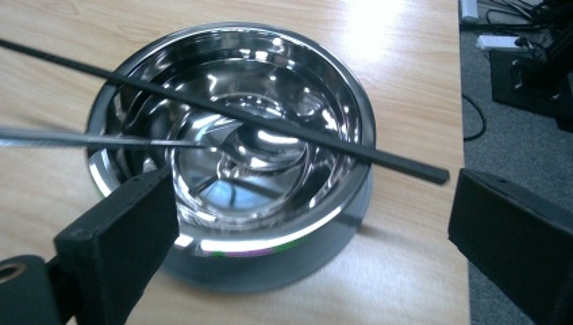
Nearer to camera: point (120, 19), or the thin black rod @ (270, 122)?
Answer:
The thin black rod @ (270, 122).
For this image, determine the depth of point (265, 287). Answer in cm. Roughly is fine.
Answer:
15 cm.
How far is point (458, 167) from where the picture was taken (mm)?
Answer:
198 mm.
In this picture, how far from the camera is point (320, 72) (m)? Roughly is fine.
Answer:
0.17 m.
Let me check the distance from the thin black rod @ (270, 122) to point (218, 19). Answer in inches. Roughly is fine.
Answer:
7 in.
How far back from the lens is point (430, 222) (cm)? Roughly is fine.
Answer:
18 cm.
